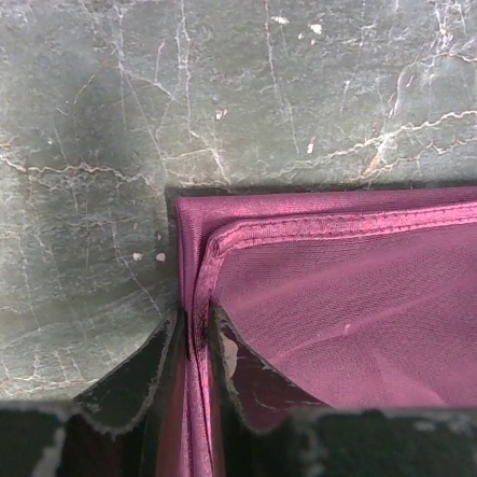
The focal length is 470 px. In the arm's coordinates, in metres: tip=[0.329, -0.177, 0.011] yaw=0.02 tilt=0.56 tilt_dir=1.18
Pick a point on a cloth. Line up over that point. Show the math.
Cloth: pixel (442, 296)
Going straight down, the gripper lands at: (192, 315)
Offset right in the image ~ 0.094 m
Offset up in the image ~ -0.004 m
Image right, in the arm's axes = (cos(yaw), sin(yaw)) = (cos(0.02), sin(0.02)) = (1.000, 0.020)
Image up, in the arm's axes = (-sin(yaw), cos(yaw)) = (-0.020, 1.000)
Move = offset right * image right + offset up * image up = 0.094 * (1.000, 0.020) + (-0.004) * (-0.020, 1.000) = (0.094, -0.002) m
Target = tip + move = (0.329, -0.177) + (0.094, -0.002) = (0.423, -0.179) m
Distance to move = sqrt(0.094**2 + (-0.002)**2) = 0.094 m
Already lined up (within 0.02 m)? 0.094 >= 0.02, so no
